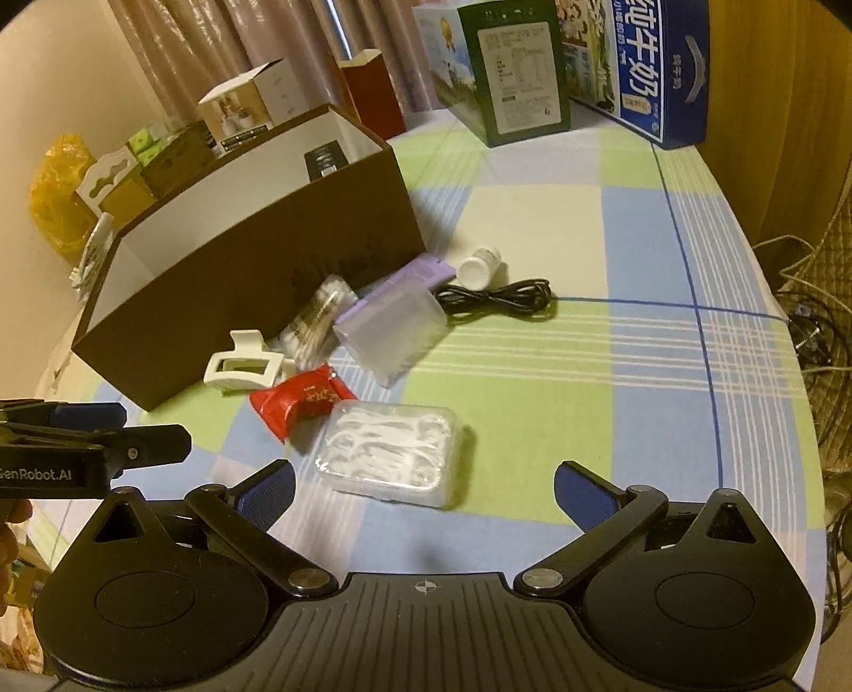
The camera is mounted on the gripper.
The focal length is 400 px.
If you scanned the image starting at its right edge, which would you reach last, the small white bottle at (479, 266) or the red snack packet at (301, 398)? The red snack packet
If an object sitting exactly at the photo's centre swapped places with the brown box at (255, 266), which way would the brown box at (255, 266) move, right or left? Right
